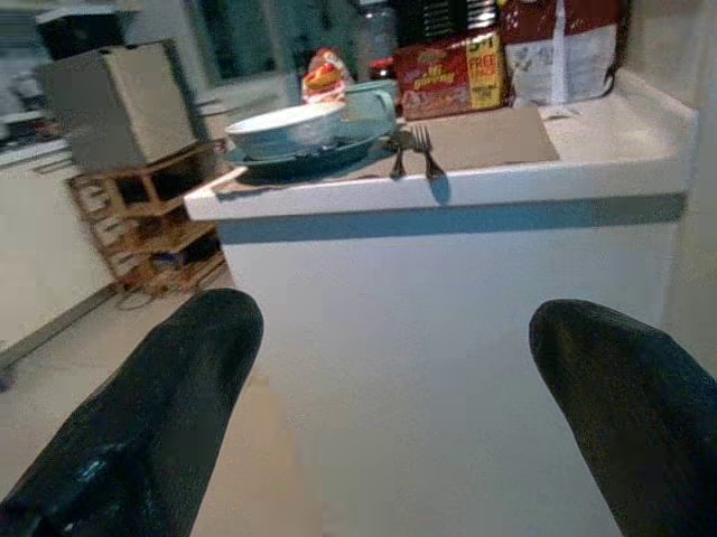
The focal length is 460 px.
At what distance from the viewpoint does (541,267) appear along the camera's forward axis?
0.498 m

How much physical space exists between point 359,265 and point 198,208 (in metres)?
0.220

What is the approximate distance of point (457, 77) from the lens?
75.1cm

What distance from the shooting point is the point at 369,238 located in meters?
0.546

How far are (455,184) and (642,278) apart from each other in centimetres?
21.6

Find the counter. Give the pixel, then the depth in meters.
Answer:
(629,169), 0.416 meters

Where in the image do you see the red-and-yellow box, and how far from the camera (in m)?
(450,77), 0.755 m

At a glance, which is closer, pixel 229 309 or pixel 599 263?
pixel 229 309

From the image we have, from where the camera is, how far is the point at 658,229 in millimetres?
438

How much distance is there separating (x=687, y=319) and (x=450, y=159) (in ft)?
0.972

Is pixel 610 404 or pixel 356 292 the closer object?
pixel 610 404

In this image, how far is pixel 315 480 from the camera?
0.852 m

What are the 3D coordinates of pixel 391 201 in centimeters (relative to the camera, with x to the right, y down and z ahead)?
(3.0, -7.5, 50.0)

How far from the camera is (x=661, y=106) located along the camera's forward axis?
0.472 meters

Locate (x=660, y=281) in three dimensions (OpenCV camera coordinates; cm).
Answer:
(30.3, 1.1, 46.3)

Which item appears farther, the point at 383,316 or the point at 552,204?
the point at 383,316

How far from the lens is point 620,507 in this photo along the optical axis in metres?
0.074

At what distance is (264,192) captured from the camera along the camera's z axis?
544 millimetres

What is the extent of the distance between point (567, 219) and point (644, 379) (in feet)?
1.424
